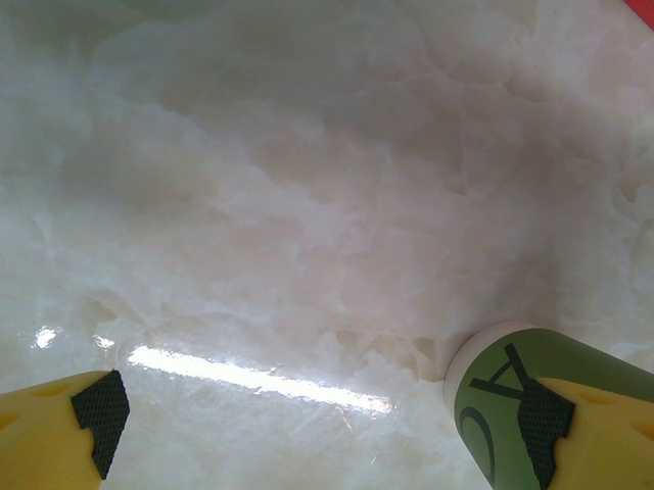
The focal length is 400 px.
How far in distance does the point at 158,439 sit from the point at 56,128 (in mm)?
124

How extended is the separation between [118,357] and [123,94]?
0.312ft

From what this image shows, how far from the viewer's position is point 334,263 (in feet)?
0.53

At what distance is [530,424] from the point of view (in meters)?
0.09

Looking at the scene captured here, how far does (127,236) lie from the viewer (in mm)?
142

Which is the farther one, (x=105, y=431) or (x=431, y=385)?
(x=431, y=385)

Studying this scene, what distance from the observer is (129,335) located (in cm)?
15.0

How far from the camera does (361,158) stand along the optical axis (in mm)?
152

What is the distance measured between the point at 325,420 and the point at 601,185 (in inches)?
6.33

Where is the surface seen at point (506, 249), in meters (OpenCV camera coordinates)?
(0.081, 0.001, 0.175)

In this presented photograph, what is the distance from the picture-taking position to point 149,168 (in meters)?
0.14

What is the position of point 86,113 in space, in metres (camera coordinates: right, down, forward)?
(-0.077, -0.044, 0.130)

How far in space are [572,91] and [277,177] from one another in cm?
12.6

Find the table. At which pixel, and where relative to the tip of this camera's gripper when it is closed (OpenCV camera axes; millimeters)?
[255, 378], offset (-27, 19, 71)

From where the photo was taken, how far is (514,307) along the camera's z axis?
0.600ft

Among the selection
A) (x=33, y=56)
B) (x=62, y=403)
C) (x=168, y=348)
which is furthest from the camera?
(x=168, y=348)

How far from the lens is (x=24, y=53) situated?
0.12 metres

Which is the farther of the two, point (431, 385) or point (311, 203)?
point (431, 385)
